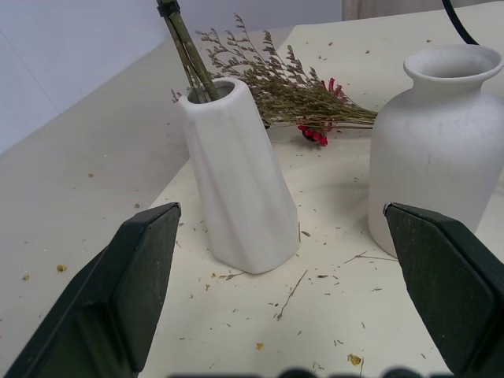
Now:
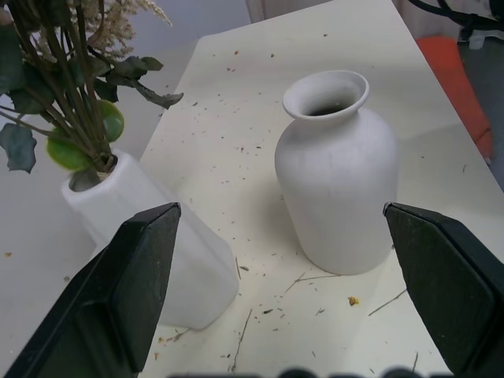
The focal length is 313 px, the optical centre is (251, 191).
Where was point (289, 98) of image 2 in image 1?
[411, 61]
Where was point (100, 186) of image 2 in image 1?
[217, 102]
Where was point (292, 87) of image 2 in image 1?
[413, 55]
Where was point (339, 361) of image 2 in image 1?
[388, 338]
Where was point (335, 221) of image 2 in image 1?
[422, 197]
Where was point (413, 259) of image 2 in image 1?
on the gripper
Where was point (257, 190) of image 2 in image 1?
[331, 168]
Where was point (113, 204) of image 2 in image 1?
[222, 122]
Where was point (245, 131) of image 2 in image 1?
hidden
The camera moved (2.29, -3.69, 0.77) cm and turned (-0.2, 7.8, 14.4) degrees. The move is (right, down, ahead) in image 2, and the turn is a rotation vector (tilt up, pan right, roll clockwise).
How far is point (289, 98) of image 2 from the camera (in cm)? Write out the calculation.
Match in image 1: (411, 61)
Lens distortion: small
With the camera's turn undone = (411, 61) rotated by (0.2, -7.8, -14.4) degrees = (326, 37)
Parallax in y = 37 - 98 = -61 px
Pixels from centre = 37 - 191 = -154 px
Depth = (focal length · move down - pixels from centre · move ahead) / parallax = (313 · (-3.69) - (-154) · 0.77) / (-61) = (-1154.97 - (-118.58)) / (-61) = -1036.39 / (-61) = 17.0 cm
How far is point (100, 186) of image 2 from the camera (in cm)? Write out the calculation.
Match in image 1: (217, 102)
Lens distortion: small
With the camera's turn undone = (217, 102) rotated by (0.2, -7.8, -14.4) degrees = (151, 115)
Parallax in y = 115 - 186 = -71 px
Pixels from centre = 115 - 191 = -76 px
Depth = (focal length · move down - pixels from centre · move ahead) / parallax = (313 · (-3.69) - (-76) · 0.77) / (-71) = (-1154.97 - (-58.52)) / (-71) = -1096.45 / (-71) = 15.4 cm
